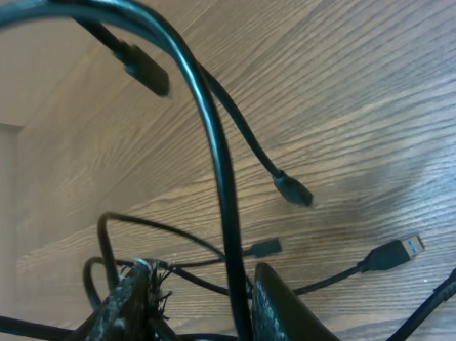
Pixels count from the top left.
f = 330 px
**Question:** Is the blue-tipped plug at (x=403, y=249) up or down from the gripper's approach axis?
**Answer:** down

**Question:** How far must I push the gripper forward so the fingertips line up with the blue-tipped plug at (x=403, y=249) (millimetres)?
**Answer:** 127mm

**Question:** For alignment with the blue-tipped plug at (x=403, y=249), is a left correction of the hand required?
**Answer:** no

